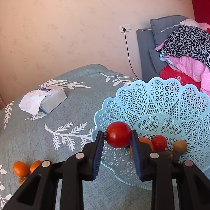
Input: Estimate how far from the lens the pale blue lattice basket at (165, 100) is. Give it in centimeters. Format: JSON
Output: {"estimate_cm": 23.7}
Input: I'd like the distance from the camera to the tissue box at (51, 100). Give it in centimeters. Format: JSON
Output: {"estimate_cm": 31.6}
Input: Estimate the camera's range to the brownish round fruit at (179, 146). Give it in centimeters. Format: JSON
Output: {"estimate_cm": 14.8}
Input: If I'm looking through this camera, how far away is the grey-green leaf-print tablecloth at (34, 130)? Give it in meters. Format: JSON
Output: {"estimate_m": 0.261}
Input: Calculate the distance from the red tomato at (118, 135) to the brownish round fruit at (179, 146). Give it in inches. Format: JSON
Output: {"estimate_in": 4.2}
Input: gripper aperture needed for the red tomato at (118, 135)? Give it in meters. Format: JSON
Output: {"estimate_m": 0.025}
